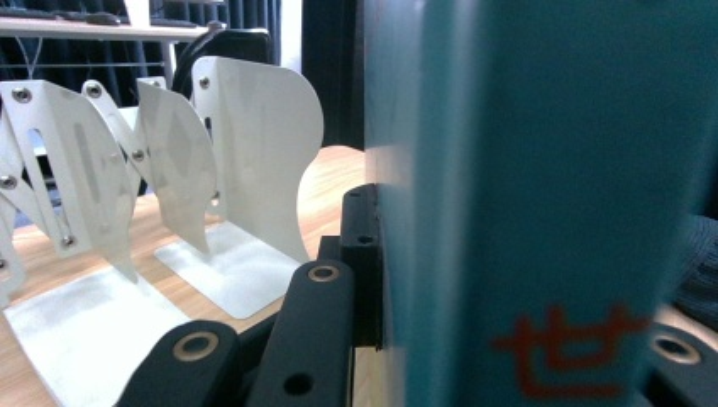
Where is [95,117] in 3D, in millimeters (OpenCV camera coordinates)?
(-157, -51, 218)

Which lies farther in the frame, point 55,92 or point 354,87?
point 354,87

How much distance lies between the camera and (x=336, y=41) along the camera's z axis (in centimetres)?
138.0

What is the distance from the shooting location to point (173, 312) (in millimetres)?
277

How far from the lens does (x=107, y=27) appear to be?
1149mm

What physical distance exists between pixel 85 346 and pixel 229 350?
0.251m

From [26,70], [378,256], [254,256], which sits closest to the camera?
[378,256]

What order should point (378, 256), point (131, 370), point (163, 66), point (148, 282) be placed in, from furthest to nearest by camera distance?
point (163, 66), point (148, 282), point (131, 370), point (378, 256)

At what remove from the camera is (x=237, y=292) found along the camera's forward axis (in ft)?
1.000

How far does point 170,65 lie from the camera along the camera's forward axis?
153.4 cm

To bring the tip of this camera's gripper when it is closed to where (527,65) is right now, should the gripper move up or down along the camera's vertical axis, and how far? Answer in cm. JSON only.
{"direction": "up", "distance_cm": 2.0}

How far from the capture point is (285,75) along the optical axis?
0.936ft

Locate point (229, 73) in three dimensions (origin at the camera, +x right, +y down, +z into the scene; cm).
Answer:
(-11.4, -11.6, 32.6)

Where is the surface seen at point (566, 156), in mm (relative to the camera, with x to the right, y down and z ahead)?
(22, -5, 38)

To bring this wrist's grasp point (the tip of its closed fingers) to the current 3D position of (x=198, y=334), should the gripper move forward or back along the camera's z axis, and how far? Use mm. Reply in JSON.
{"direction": "back", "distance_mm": 47}

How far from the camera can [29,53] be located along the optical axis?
1.389 metres

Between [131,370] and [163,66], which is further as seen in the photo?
[163,66]

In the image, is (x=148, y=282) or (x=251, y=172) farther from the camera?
(x=251, y=172)

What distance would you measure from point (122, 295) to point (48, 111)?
144 millimetres

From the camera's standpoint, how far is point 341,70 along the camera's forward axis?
1415 millimetres

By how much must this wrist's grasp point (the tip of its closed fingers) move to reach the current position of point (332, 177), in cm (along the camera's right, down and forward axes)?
(-4.8, -4.6, 43.6)

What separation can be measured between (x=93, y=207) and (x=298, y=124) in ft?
0.544

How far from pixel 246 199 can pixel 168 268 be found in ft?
0.311

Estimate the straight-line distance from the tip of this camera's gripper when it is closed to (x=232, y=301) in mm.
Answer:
225

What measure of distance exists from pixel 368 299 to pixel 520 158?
0.063m

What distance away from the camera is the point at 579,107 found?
3.7cm

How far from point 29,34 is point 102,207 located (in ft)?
3.837
